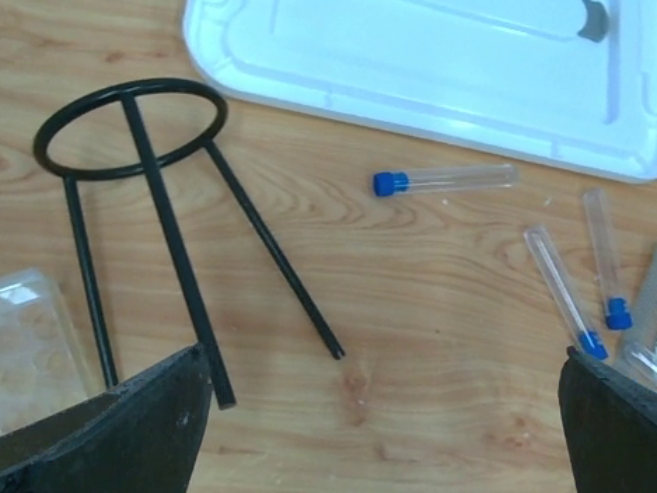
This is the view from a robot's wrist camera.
need to line the fingers up with the tiny blue-capped tube at pixel (447, 179), which way, left or right? right
how far r the fingers from the blue cap at pixel (390, 181)
Report lengths in centimeters. Round it. about 19 centimeters
how far do I still have to push forward to be even with the tiny blue-capped tube at pixel (447, 179)
Report lengths in centimeters. Round it. about 18 centimeters
